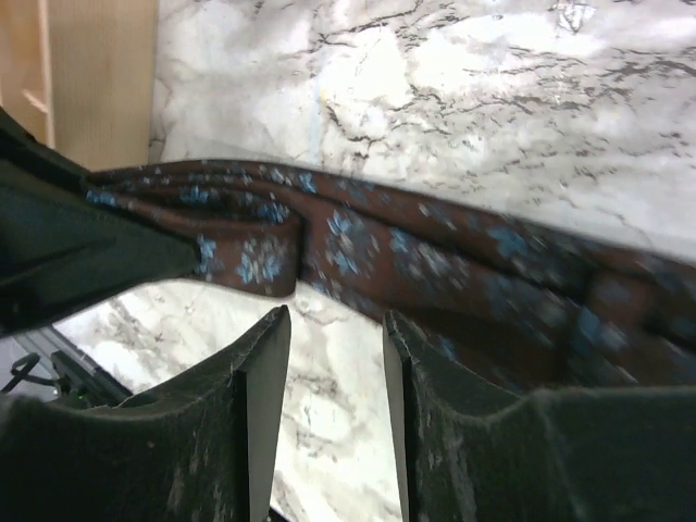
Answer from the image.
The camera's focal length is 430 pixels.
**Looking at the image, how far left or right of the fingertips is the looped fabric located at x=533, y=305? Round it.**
Just about 6 cm right.

